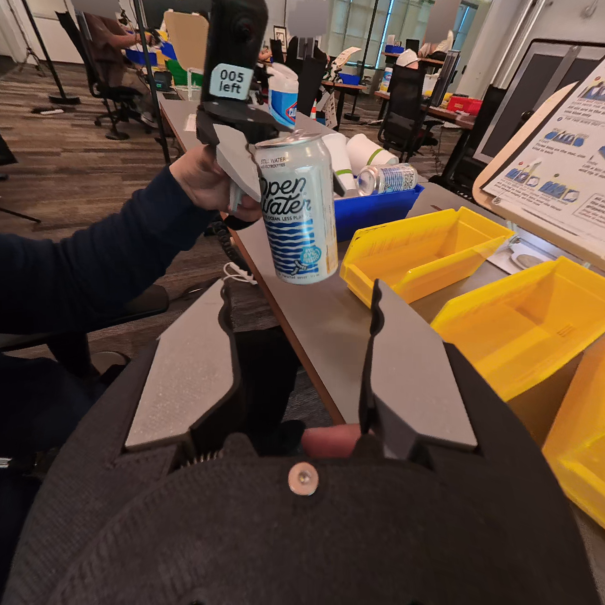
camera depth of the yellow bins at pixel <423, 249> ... 20.1 inches
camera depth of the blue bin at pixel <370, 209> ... 20.1 inches
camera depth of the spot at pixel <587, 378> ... 12.4 inches
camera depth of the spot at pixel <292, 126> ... 30.9 inches
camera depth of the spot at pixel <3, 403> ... 9.3 inches
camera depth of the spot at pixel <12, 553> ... 7.1 inches
